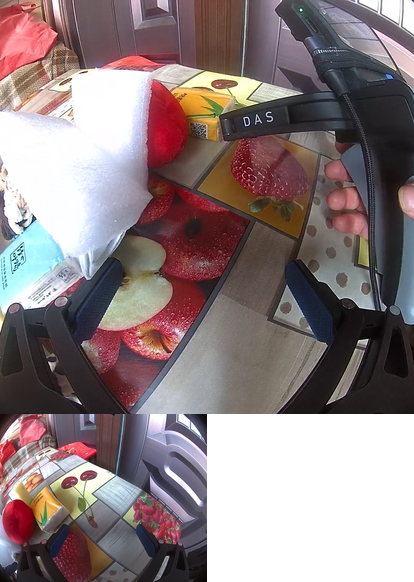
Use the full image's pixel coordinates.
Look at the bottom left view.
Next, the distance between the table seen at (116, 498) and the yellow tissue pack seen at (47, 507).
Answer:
11.1 cm
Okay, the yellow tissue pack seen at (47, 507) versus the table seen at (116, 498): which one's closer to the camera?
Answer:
the yellow tissue pack
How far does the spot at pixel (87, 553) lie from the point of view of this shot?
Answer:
8.9 cm
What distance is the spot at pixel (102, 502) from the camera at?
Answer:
13.2 cm
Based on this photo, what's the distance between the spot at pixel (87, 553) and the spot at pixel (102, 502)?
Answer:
8.2 cm
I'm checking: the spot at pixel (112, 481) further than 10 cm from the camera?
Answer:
yes
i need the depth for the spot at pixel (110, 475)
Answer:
16.8 cm
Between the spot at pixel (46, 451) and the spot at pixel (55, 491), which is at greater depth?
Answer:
the spot at pixel (46, 451)
